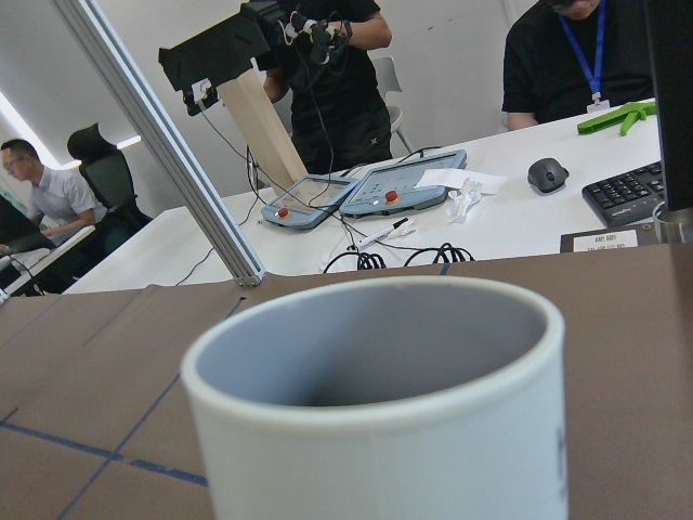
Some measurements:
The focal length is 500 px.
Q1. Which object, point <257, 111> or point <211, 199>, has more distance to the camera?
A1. point <257, 111>

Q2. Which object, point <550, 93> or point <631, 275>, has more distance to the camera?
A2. point <550, 93>

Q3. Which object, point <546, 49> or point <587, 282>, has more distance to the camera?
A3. point <546, 49>

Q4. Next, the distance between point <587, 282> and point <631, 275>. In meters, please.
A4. 0.05 metres

